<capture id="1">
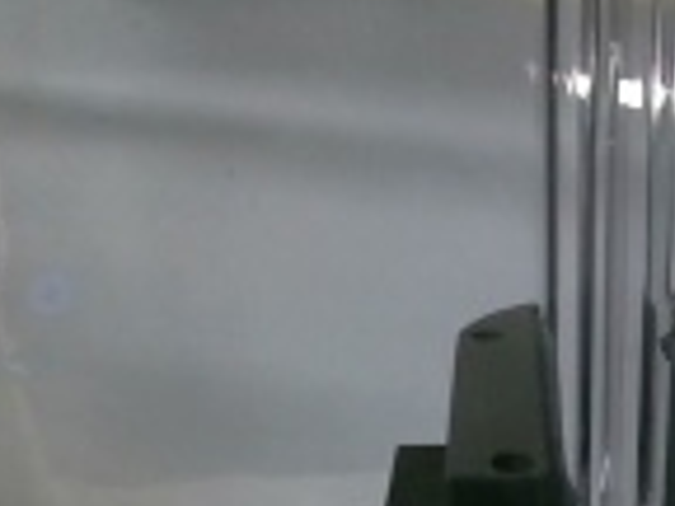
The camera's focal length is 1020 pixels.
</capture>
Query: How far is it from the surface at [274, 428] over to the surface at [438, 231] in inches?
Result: 2.6 inches
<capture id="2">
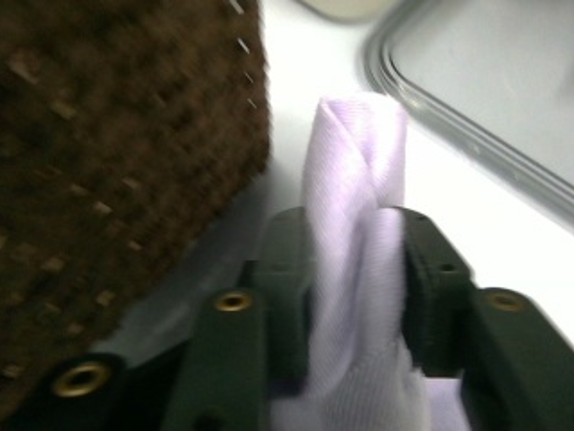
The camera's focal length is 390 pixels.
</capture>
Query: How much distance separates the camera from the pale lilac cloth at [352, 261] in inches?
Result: 3.6 inches
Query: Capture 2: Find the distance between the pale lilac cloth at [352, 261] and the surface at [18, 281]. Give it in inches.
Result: 2.9 inches
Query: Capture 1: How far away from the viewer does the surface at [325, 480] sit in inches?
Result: 9.4 inches
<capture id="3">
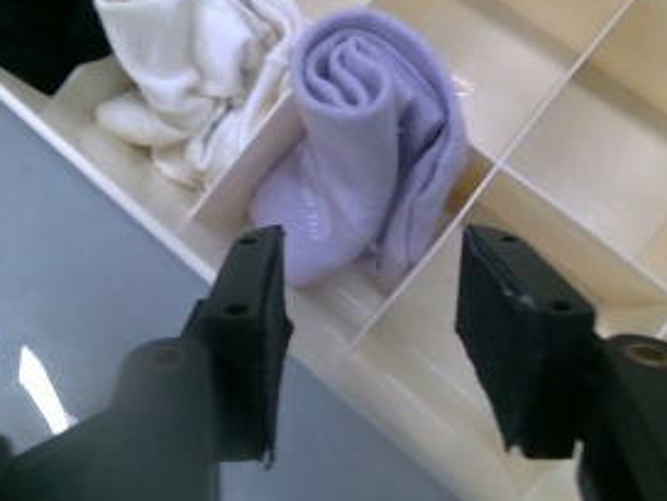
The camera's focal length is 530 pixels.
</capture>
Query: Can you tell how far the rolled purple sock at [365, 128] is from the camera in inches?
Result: 4.6 inches
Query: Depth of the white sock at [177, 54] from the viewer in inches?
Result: 5.7 inches
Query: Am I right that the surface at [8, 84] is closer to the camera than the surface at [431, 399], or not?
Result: Yes
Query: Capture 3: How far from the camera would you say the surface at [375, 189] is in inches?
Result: 5.5 inches
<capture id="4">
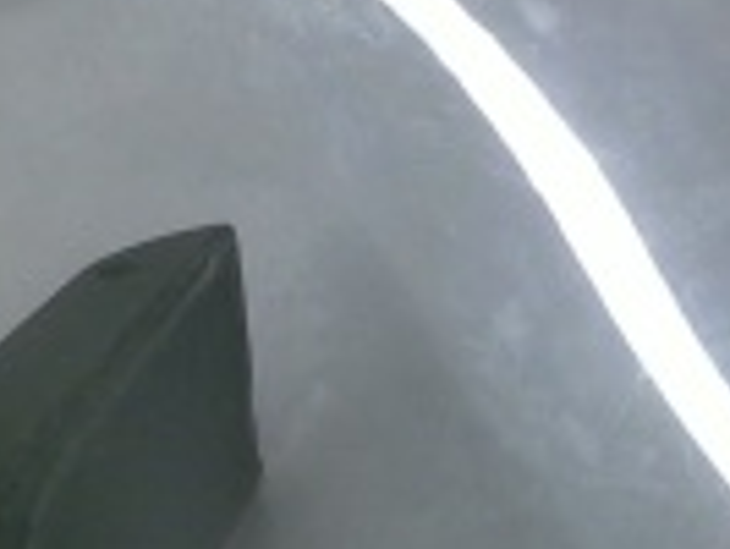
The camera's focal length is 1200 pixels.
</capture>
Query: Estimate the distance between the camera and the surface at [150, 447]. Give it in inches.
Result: 3.0 inches
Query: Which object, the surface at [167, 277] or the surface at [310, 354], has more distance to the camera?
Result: The surface at [310, 354]
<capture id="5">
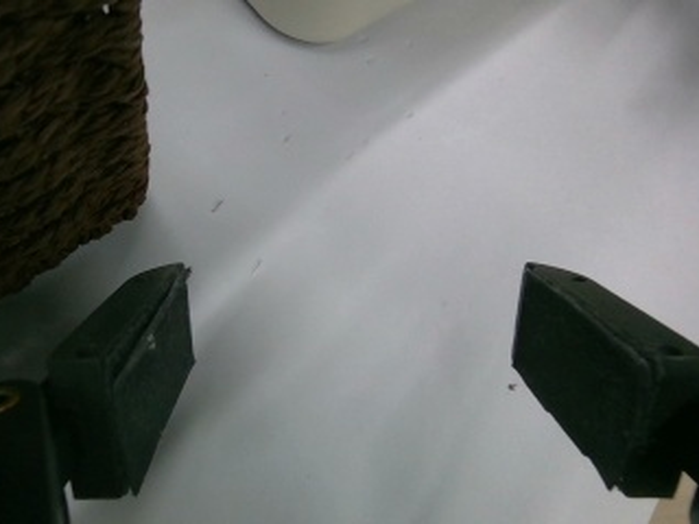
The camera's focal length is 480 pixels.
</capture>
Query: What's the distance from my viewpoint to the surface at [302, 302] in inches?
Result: 5.7 inches
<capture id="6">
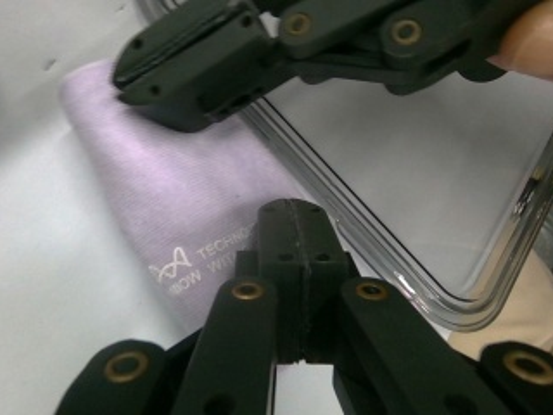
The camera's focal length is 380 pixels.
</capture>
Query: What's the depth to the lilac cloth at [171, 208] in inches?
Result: 3.4 inches
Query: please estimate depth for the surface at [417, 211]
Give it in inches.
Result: 6.4 inches
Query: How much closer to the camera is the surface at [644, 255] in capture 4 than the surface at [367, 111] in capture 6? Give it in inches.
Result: 2.1 inches
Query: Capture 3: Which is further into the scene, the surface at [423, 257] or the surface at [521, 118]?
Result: The surface at [521, 118]
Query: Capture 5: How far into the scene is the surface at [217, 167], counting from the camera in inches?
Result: 5.8 inches
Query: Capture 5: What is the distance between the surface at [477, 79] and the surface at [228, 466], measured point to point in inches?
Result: 7.0 inches
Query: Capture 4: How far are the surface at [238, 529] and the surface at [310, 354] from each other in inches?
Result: 0.7 inches
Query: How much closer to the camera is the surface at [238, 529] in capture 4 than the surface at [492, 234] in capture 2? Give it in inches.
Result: 1.5 inches
